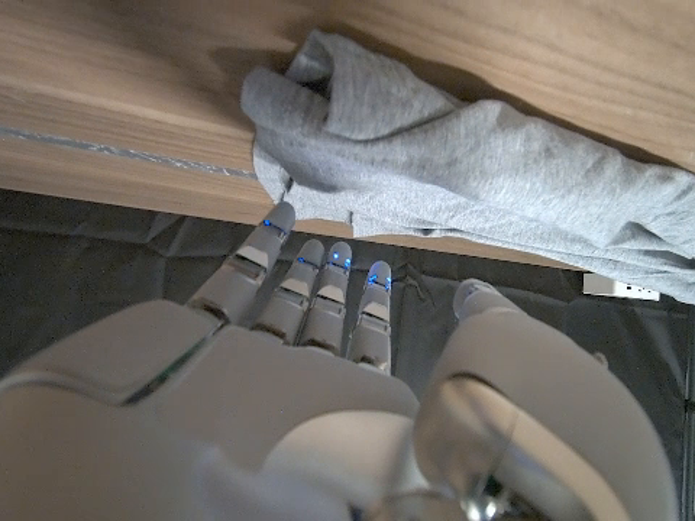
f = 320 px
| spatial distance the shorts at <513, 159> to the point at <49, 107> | 0.246 m |
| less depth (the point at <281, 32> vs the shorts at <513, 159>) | the point at <281, 32> |
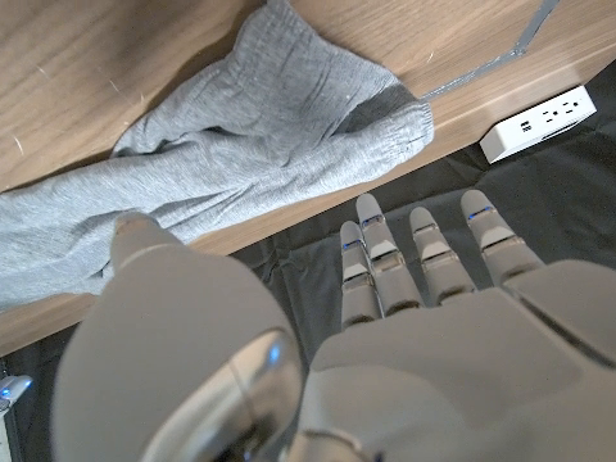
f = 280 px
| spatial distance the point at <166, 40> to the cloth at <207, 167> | 0.064 m |
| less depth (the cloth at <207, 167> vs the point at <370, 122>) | the cloth at <207, 167> |
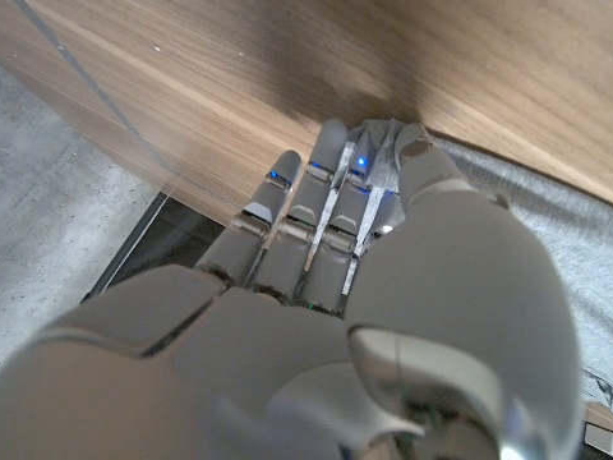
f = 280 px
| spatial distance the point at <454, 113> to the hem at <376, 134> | 0.032 m |
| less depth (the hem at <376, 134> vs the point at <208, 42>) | the hem at <376, 134> |
